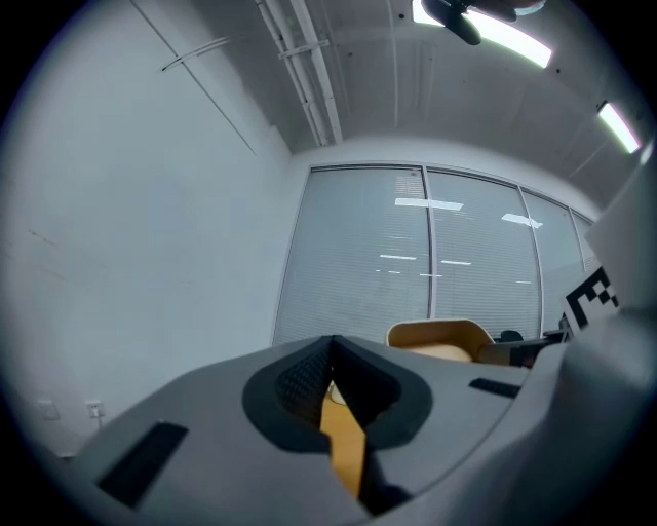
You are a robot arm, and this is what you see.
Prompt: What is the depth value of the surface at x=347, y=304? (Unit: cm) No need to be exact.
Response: 101 centimeters.

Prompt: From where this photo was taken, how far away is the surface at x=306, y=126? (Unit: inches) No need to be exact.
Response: 63 inches.

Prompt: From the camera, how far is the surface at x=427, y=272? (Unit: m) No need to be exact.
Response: 0.95 meters.

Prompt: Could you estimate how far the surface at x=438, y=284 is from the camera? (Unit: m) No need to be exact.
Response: 0.91 meters.

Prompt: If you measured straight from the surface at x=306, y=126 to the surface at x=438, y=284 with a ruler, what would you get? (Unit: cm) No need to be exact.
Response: 226 centimeters.

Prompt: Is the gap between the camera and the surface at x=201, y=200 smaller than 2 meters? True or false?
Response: True.

